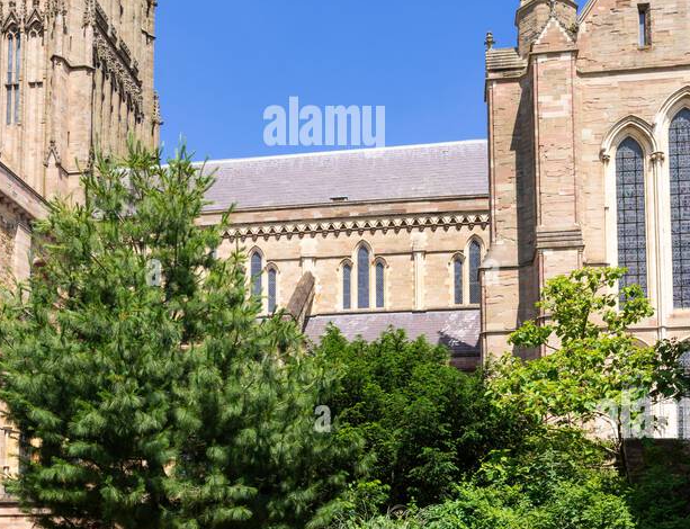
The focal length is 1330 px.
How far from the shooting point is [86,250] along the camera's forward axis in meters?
21.4

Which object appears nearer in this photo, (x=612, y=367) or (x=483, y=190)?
(x=612, y=367)

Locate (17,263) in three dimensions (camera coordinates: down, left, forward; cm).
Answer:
(-2, 1022, 4152)

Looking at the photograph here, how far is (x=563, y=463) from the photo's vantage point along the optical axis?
1994 centimetres

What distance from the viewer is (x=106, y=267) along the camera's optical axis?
68.2 feet

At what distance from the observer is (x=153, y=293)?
20088mm

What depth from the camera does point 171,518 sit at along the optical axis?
19138 millimetres

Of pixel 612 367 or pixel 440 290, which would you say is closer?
pixel 612 367

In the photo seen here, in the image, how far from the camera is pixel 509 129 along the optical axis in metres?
38.3

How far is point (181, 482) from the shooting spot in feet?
62.9

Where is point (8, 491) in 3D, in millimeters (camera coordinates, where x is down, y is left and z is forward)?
(3440, 5120, 20465)

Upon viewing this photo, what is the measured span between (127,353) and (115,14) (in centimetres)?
5103

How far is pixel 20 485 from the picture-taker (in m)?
20.3

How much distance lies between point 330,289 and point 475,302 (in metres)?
6.19

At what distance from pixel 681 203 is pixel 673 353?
14.9m

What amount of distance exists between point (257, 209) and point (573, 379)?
34986mm

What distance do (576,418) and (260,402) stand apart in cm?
893

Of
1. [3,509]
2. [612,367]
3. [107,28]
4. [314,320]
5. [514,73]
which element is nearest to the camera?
[612,367]

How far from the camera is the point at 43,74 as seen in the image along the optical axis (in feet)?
199

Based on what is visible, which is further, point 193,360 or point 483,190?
point 483,190

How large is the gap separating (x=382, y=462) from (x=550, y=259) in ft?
45.3

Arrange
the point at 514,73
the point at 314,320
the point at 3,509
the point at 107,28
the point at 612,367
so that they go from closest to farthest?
the point at 612,367, the point at 3,509, the point at 514,73, the point at 314,320, the point at 107,28

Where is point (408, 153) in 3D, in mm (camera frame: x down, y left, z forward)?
(-5136, -2916, 61601)
